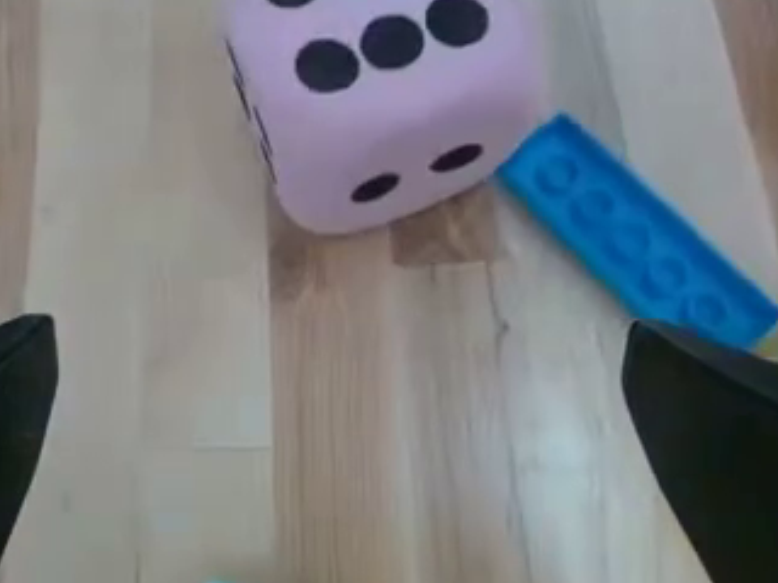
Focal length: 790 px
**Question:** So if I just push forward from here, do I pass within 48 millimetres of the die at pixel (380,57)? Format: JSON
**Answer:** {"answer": true}

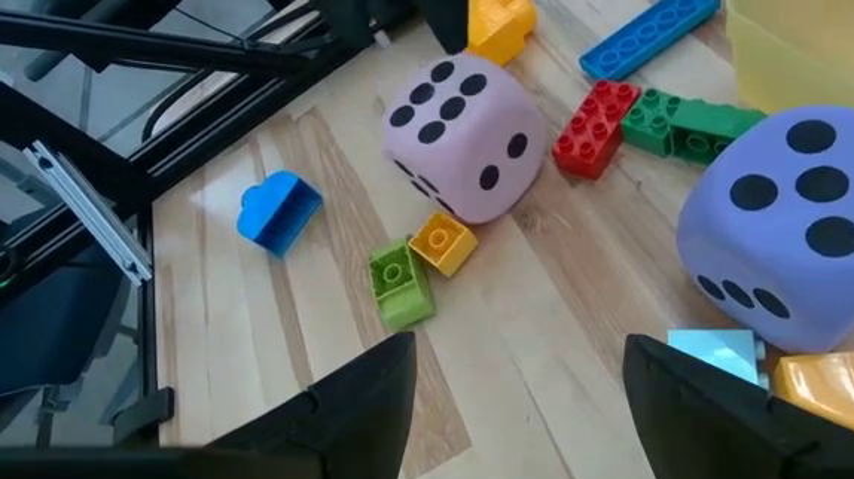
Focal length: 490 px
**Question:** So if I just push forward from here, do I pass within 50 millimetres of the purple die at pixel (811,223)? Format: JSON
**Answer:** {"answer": false}

